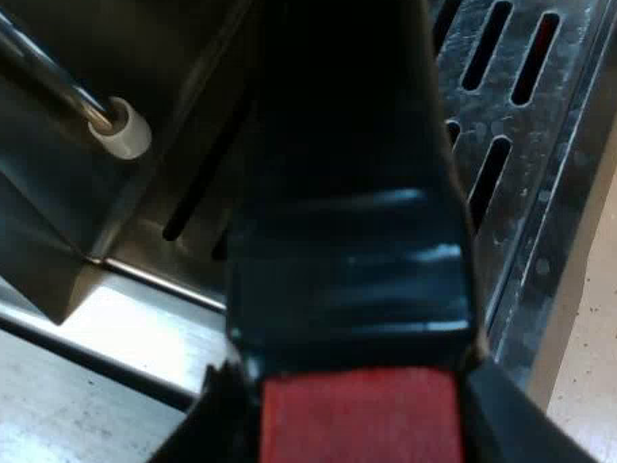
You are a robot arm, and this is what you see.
Input: I need to know: is point (161,114) over 0.3 m from the camera? Write 1 for yes and 0 for no.
Output: 0
Input: Estimate the distance between the camera and point (520,50). Round it.
Output: 0.25 m.
Input: What's the camera depth reading for point (329,280)? Round it.
Output: 0.08 m.
Input: Can you estimate how far point (301,419) is from point (520,50)? Round it.
Output: 0.20 m.
Input: How far does the camera sit from point (416,65)? Round it.
Output: 0.09 m.
Input: Looking at this photo, would you say point (50,381) is nearer to the camera than point (27,134)? Write 1 for yes and 0 for no.
Output: 0
Input: Give me the range from the camera to point (301,419). Round it.
Output: 0.07 m.
